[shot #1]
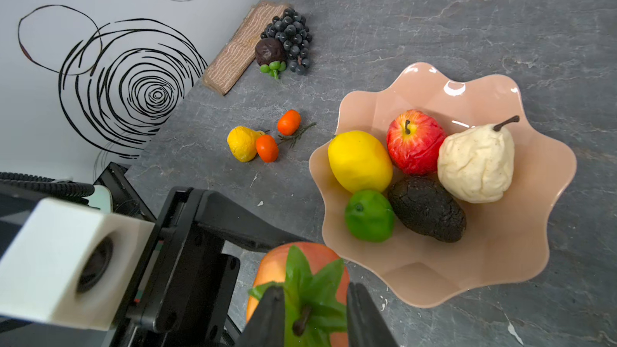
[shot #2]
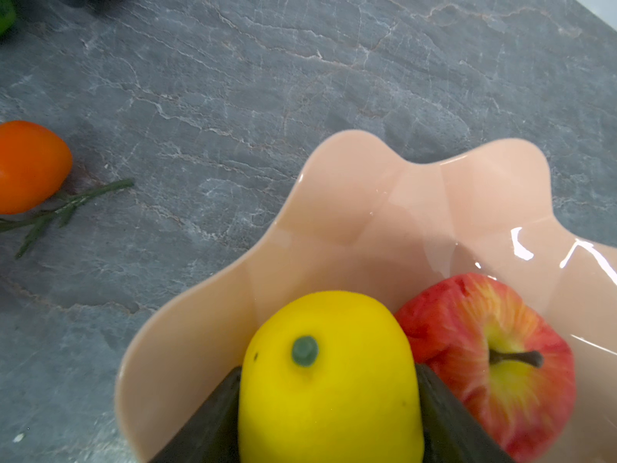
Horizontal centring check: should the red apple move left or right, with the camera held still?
left
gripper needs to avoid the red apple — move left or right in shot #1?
left
